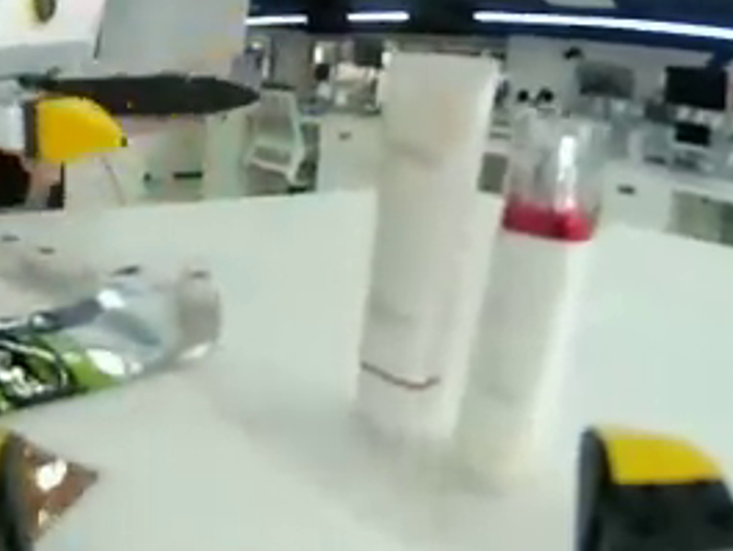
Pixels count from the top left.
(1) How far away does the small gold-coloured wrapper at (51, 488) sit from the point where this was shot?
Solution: 203 mm
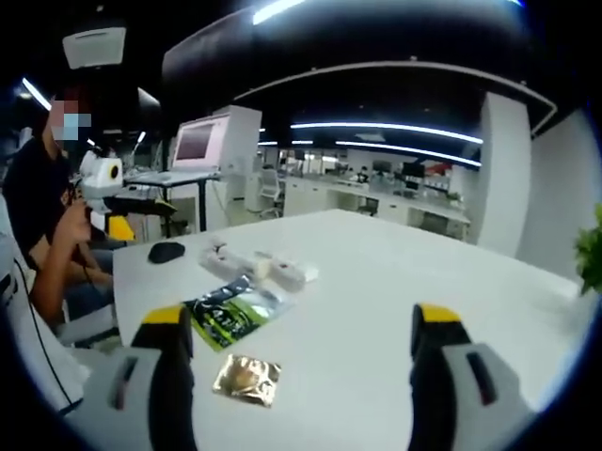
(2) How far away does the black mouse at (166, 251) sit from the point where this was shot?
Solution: 384 mm
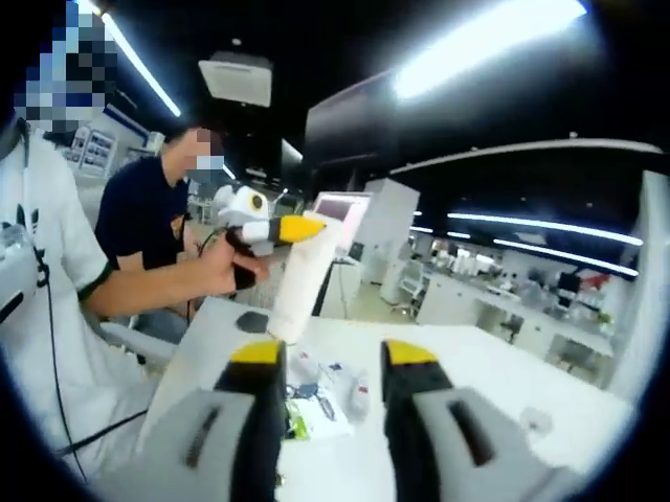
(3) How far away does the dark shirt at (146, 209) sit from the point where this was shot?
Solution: 527 mm
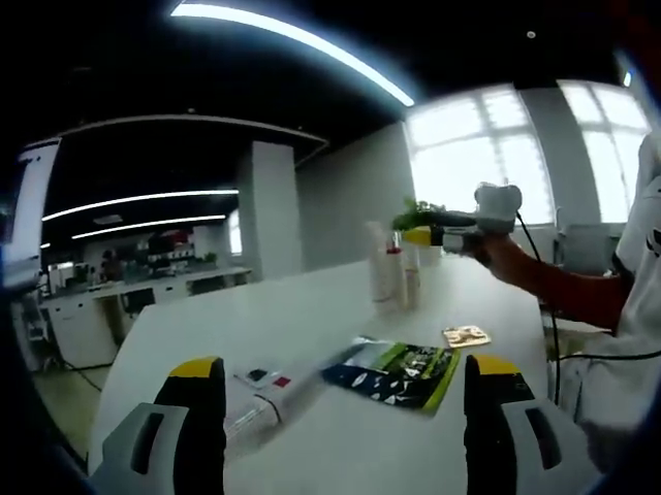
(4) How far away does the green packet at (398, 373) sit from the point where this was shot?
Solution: 217 mm
